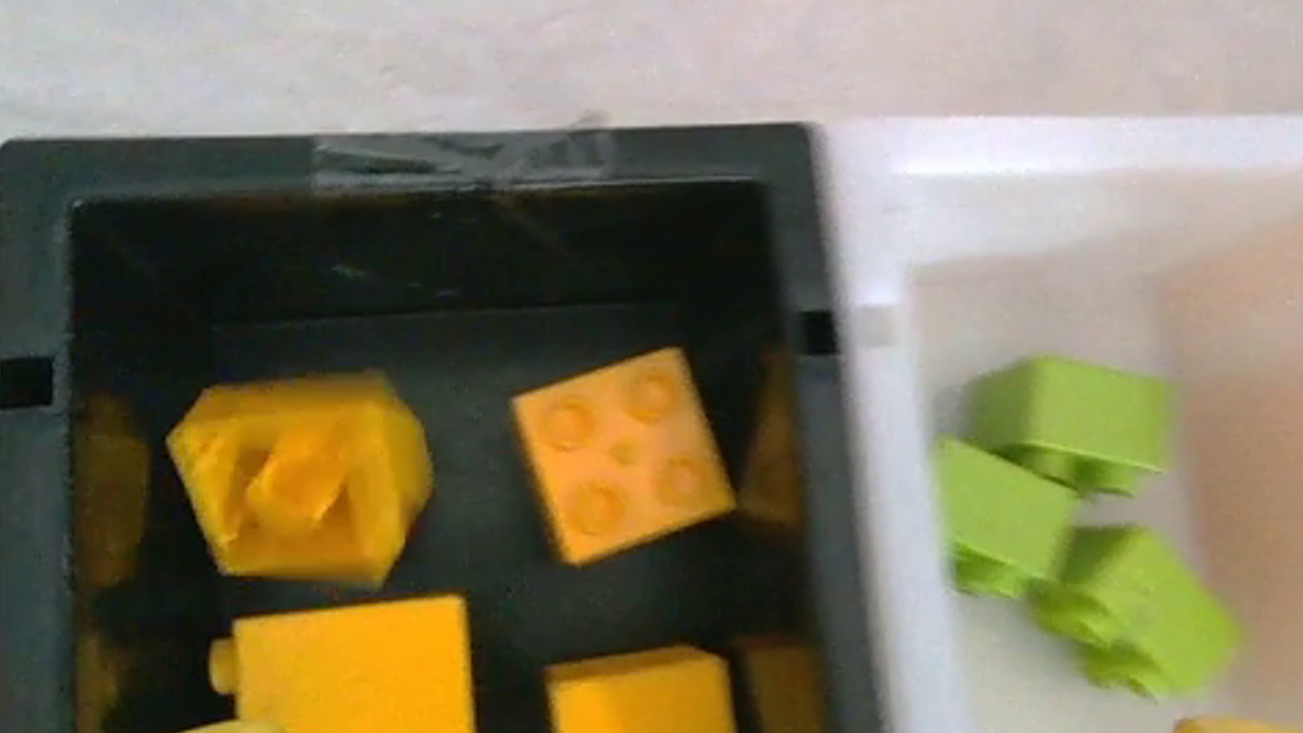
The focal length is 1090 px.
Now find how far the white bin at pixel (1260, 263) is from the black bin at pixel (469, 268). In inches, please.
about 6.5 in

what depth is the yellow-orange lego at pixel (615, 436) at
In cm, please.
about 19.7 cm

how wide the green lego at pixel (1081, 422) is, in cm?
about 2.4 cm

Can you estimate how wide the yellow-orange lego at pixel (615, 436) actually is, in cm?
about 3.2 cm

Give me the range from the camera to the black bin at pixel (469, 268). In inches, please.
about 7.9 in

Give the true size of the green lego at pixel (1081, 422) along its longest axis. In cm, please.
about 4.2 cm

